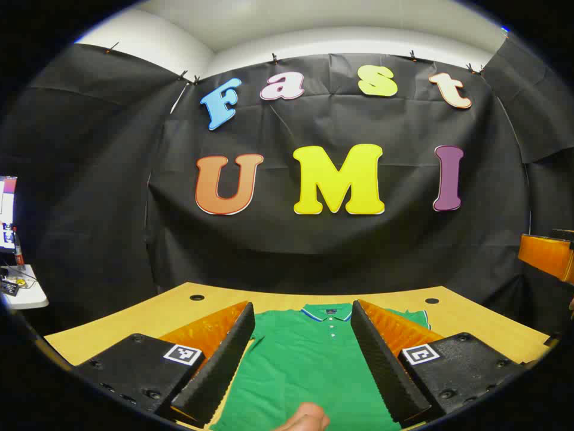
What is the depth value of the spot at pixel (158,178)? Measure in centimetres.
77.9 cm
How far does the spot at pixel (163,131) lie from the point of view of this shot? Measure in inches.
30.7 in
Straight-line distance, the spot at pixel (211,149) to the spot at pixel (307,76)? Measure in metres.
0.593 m
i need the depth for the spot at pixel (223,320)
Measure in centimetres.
10.8 cm
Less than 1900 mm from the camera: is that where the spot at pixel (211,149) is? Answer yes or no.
Yes
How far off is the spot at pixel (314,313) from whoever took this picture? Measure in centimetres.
49.3 cm
